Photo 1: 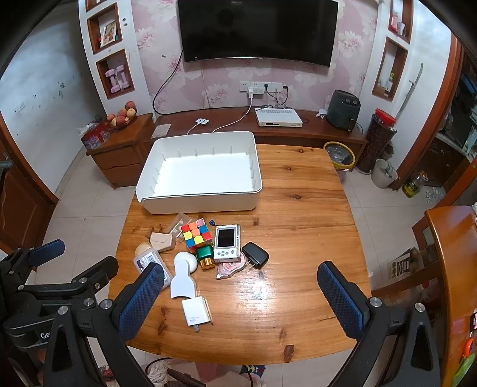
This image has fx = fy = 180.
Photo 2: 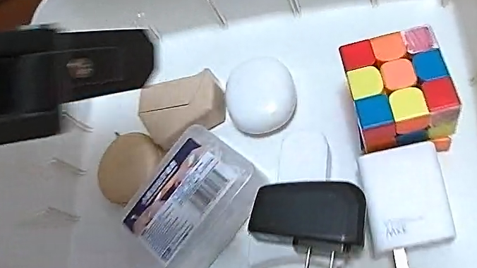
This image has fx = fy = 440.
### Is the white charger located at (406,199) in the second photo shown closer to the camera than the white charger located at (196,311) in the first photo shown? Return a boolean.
True

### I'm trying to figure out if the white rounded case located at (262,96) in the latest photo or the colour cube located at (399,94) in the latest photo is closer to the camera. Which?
The colour cube.

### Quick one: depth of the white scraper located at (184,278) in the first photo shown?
341 mm.

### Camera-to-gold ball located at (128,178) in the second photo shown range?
283 mm.

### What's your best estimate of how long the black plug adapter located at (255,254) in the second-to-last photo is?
60 mm.

